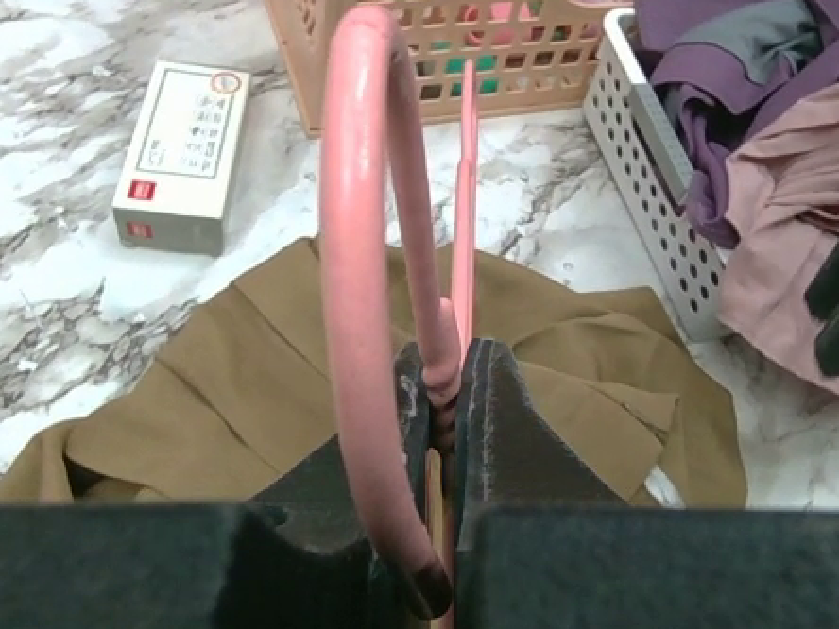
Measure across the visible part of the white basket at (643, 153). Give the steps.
Physical size ≈ 20.2 cm
Opposite edges: (602, 43), (714, 338)
Size in pixels = √((714 − 602)² + (338 − 43)²) = 316 px
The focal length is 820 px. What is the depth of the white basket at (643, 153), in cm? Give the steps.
Distance from the camera = focal length × physical size ÷ size in pixels = 820 × 20.2 ÷ 316 = 52.4 cm
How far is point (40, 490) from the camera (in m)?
0.326
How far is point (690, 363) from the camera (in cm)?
44.9
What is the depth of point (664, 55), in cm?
51.4
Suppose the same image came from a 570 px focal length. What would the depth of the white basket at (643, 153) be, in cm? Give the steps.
Distance from the camera = focal length × physical size ÷ size in pixels = 570 × 20.2 ÷ 316 = 36.4 cm
